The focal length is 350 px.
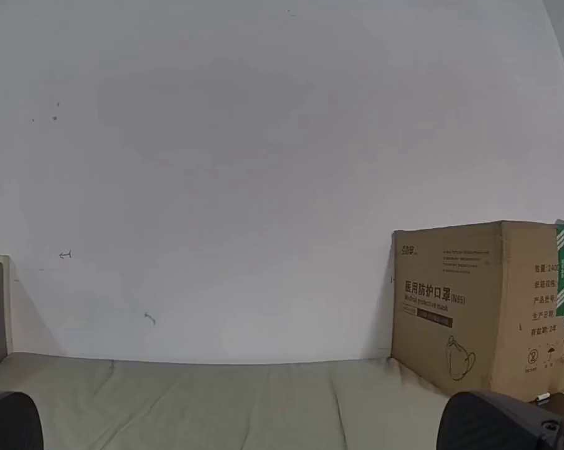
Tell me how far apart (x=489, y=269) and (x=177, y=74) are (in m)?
1.261

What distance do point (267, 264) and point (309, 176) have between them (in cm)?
36.7

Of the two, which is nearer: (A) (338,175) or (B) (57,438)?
(B) (57,438)

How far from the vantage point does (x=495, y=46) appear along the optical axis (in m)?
1.581

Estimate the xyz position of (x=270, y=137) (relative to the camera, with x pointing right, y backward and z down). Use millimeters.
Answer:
(-40, -1320, -335)

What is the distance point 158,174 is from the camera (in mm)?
1236

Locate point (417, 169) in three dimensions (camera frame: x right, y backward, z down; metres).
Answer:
(0.570, -1.416, -0.232)

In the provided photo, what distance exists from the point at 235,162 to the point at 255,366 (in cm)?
75.0

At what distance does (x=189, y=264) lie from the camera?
1.233 m

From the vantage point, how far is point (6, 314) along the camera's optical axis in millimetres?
1049

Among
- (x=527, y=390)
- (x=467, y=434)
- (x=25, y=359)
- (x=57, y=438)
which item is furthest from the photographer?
(x=25, y=359)

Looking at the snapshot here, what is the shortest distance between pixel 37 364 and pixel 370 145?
151.1 centimetres

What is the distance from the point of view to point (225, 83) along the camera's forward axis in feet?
4.280

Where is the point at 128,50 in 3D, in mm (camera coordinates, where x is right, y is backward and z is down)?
(-611, -1246, -728)

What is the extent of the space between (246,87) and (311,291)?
824mm

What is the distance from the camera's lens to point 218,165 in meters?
1.278

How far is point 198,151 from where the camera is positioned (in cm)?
126.8

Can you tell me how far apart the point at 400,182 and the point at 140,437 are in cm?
126.5

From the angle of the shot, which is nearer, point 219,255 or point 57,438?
point 57,438

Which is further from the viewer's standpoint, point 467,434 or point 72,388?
point 72,388

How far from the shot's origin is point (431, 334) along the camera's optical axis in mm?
1061

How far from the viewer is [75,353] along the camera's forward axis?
3.694 ft

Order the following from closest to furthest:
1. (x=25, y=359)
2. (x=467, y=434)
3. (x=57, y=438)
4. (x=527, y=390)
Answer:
1. (x=467, y=434)
2. (x=57, y=438)
3. (x=527, y=390)
4. (x=25, y=359)
